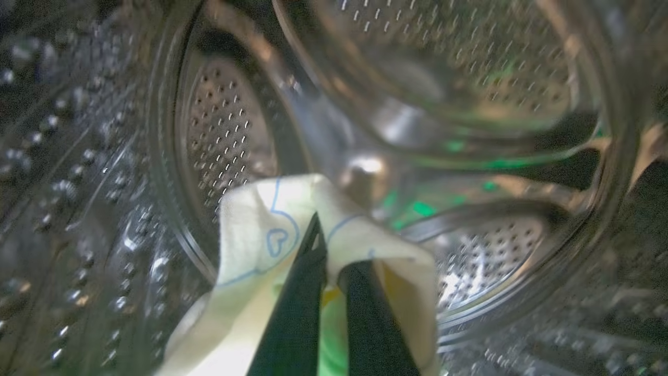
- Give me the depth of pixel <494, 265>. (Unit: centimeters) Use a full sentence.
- From the look of it, pixel <494, 265> is 28.5 cm from the camera.
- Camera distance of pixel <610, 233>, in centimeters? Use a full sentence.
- From where the picture was taken, pixel <610, 233> is about 23.5 cm away.
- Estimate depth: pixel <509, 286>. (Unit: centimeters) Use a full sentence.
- In this image, the depth of pixel <509, 286> is roughly 28.1 cm.
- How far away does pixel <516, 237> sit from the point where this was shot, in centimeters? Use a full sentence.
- Pixel <516, 237> lies at roughly 27.5 cm from the camera.
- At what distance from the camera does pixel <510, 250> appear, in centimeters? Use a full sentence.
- Looking through the camera, pixel <510, 250> is about 27.9 cm away.
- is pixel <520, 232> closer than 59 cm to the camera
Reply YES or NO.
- YES
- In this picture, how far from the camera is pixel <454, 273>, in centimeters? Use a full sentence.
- Pixel <454, 273> has a depth from the camera of 29.2 cm.
